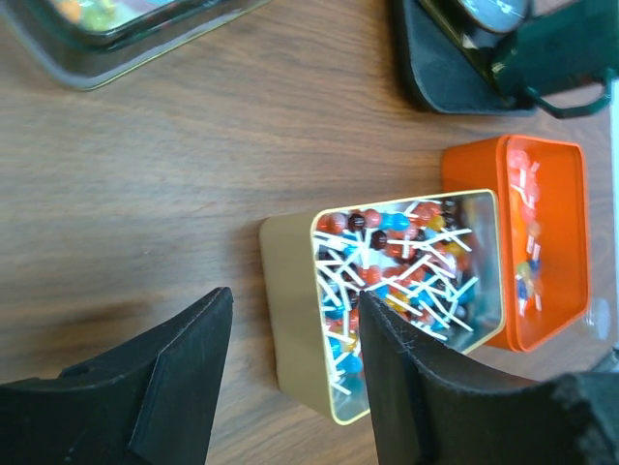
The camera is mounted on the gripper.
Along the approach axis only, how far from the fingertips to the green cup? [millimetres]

271 mm

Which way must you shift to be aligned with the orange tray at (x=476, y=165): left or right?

right

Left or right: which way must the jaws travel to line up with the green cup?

right

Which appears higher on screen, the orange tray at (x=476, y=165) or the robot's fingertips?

the orange tray at (x=476, y=165)

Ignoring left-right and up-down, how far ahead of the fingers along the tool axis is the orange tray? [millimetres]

173 mm

